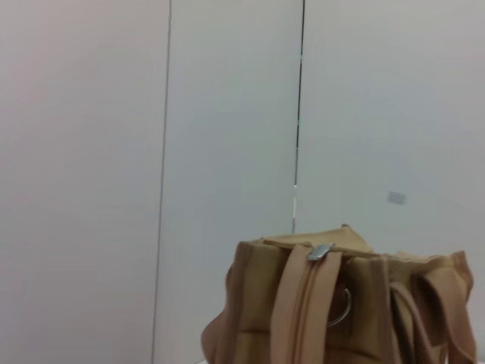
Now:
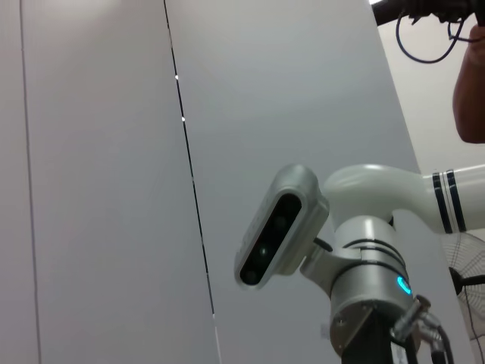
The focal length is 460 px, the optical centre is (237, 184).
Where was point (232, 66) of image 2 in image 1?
out of view
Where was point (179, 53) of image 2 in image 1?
out of view
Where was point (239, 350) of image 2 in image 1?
[311, 198]
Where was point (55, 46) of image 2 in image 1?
out of view
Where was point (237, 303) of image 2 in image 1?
[319, 160]
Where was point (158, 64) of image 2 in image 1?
out of view
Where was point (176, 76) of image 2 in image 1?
out of view
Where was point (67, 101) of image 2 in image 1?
out of view
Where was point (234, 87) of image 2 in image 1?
out of view
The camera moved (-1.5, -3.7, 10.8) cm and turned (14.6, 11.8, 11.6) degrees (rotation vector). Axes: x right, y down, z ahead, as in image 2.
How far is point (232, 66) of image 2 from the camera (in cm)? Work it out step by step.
Same point in image 1: out of view, so can't triangulate
Estimated depth ≈ 91.8 cm
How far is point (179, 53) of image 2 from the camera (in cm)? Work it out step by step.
Same point in image 1: out of view, so can't triangulate
Estimated depth ≈ 97.2 cm
